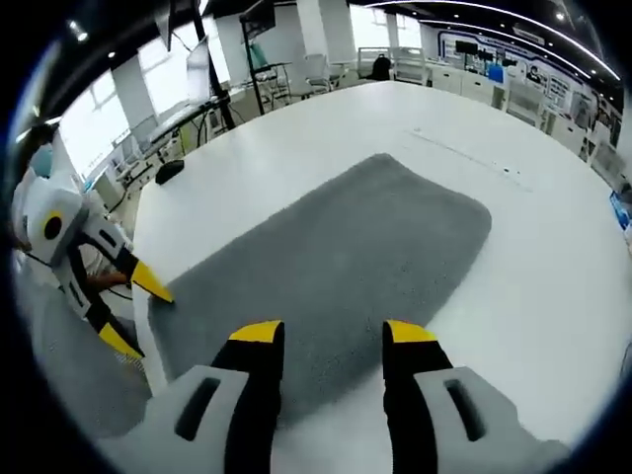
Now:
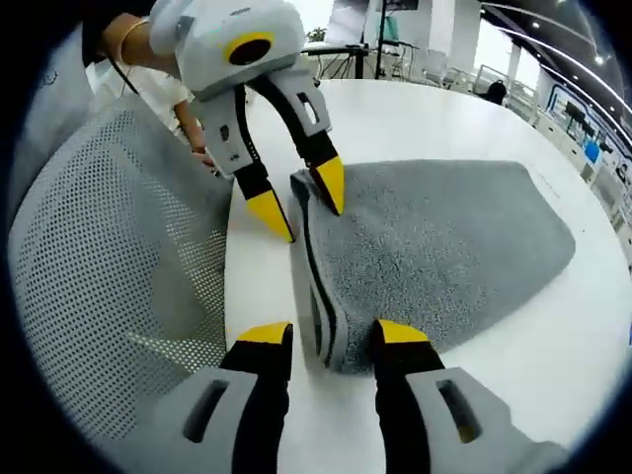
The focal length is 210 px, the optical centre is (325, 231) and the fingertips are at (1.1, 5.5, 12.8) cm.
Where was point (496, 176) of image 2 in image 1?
[350, 190]
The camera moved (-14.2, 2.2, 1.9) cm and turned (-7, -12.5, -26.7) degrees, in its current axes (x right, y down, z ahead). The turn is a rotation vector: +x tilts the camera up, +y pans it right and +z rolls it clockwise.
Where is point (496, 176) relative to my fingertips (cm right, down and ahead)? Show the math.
Match in image 1: (350, 190)
Lens distortion: too large to triangulate
Depth by eye: about 20.3 cm
Right of the camera: about 22.8 cm
Down from the camera: about -7.4 cm
From the fingertips = (right, down, depth) - fingertips = (22.8, -7.4, 20.3) - (1.1, 5.5, 12.8) = (21.7, -12.9, 7.5) cm
Between the fingers? no
